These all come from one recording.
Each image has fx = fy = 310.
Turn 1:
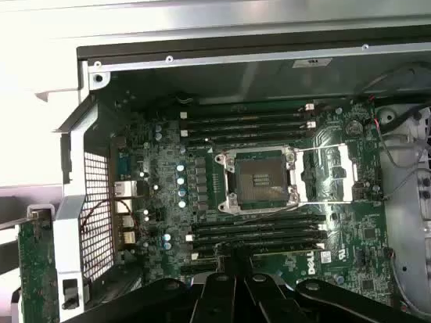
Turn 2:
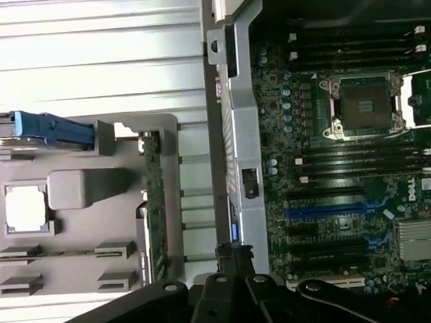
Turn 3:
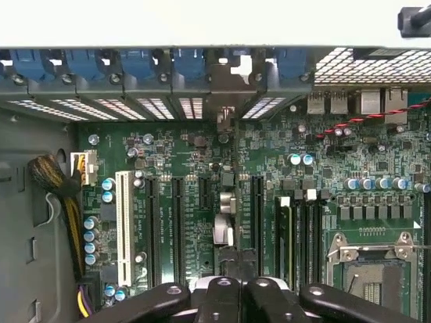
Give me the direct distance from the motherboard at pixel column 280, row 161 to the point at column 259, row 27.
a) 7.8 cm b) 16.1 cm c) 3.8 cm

b

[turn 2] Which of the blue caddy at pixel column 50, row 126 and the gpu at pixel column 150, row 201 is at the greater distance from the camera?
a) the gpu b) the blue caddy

a

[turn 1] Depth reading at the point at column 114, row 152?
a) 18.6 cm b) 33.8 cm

b

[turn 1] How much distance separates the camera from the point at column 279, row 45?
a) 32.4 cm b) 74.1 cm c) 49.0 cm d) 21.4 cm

d

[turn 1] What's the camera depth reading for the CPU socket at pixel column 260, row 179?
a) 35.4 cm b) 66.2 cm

a

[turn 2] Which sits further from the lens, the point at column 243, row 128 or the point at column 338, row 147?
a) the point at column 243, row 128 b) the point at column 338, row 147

b

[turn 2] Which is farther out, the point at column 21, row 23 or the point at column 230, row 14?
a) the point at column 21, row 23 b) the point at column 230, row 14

a

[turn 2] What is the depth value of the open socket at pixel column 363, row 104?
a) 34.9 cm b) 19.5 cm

a

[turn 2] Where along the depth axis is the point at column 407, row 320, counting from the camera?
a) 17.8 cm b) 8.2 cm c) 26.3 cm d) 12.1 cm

b

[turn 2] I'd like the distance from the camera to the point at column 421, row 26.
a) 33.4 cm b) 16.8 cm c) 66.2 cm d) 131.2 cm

a

